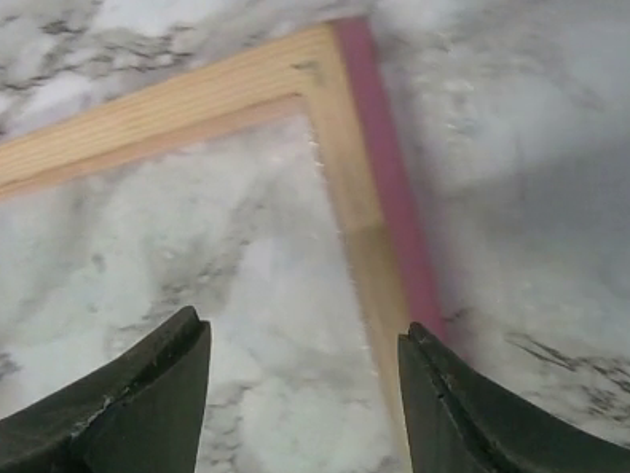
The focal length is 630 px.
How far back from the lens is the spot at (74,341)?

~29.0 cm

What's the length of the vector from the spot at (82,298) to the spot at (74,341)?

~2.7 cm

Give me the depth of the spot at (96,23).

~22.2 cm

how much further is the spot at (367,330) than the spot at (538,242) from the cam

~3.2 cm

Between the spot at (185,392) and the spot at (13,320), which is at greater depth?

the spot at (13,320)

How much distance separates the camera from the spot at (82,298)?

~27.6 cm

